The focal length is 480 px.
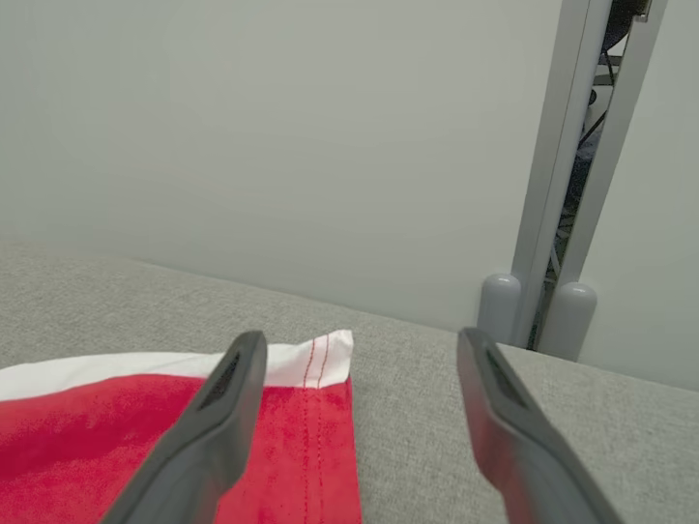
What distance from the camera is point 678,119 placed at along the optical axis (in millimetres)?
360

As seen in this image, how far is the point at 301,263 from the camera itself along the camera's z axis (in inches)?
22.96

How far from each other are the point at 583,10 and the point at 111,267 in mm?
376

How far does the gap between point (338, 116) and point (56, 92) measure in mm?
351

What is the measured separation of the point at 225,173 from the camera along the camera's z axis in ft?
1.863

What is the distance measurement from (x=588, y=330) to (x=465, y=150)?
0.217 meters

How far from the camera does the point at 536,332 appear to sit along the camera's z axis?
50.5cm

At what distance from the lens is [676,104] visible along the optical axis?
35.7 centimetres

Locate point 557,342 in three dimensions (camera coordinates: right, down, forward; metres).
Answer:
(0.207, 0.081, 0.471)

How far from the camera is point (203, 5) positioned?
47.3cm

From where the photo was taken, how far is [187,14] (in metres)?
0.485

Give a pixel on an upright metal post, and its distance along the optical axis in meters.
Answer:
[567,158], 0.416 meters

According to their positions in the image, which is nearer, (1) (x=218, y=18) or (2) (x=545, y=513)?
(2) (x=545, y=513)

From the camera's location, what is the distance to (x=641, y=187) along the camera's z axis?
390 millimetres

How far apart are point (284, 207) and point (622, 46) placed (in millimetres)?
354

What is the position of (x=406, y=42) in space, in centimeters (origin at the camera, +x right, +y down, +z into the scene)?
(4.8, -18.6, 41.9)

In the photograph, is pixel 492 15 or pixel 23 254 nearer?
pixel 23 254

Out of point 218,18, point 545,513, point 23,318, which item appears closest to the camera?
point 545,513

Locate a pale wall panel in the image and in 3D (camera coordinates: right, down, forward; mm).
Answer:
(220, 80), at (-133, -186, 509)

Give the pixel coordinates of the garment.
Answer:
(26,486)
